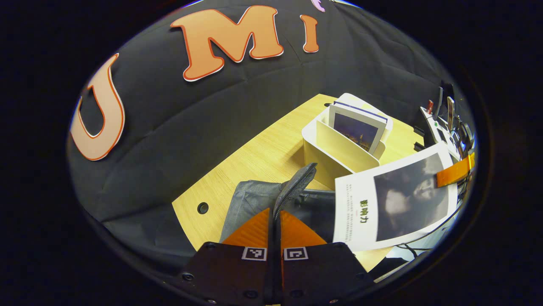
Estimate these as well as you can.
I need to know: is the grey schoolbag over 90 cm from the camera? -> No
In this image, is point (x=210, y=106) over 70 cm away from the camera? -> No
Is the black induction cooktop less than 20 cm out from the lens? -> I can't see the black induction cooktop here.
How far would I have to move to get from point (x=362, y=104) to point (x=171, y=133) in a straight line? -> 71.5 cm
